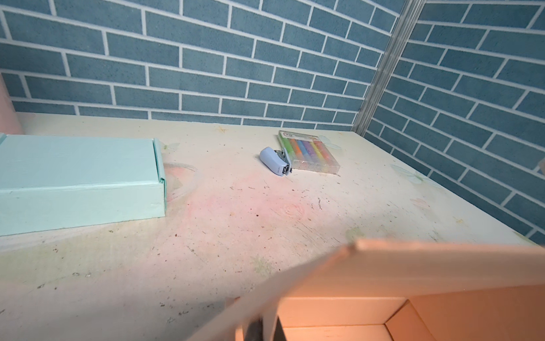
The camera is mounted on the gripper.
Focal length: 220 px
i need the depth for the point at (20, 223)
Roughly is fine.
Approximately 18 centimetres.
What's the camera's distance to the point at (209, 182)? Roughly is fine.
Approximately 33 centimetres.
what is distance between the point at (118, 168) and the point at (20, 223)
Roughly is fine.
Approximately 9 centimetres.
